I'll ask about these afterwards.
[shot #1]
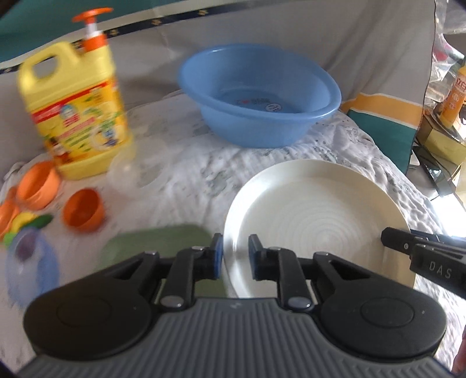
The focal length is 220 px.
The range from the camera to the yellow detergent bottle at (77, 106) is 22 centimetres.
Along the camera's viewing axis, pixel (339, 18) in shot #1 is 34 centimetres out.
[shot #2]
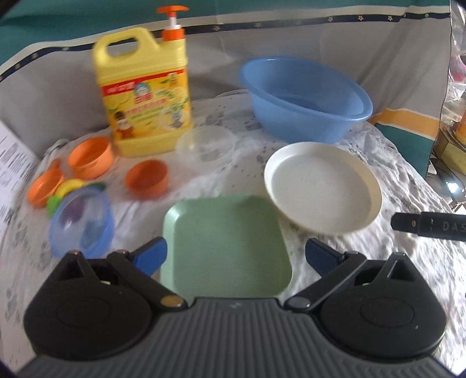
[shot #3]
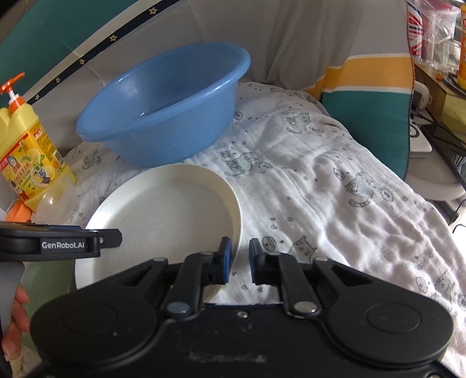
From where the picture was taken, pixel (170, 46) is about 32 centimetres away.
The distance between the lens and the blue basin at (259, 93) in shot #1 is 45 centimetres.
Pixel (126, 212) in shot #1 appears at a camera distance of 27 centimetres.
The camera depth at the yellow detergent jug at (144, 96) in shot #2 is 30 centimetres.
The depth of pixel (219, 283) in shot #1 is 21 centimetres.
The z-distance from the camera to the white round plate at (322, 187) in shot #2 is 31 centimetres.
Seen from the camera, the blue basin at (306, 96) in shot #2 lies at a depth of 49 centimetres.
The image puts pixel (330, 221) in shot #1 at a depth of 18 centimetres.
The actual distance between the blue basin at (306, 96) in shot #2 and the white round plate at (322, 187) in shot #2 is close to 30 centimetres.
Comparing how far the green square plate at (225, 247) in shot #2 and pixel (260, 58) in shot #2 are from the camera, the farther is pixel (260, 58) in shot #2.
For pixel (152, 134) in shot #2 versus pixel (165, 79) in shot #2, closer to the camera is pixel (165, 79) in shot #2.
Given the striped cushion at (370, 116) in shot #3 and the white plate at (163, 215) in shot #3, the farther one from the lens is the striped cushion.
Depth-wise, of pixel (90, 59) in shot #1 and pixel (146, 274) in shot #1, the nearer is pixel (146, 274) in shot #1.
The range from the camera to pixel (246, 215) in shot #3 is 16 centimetres.
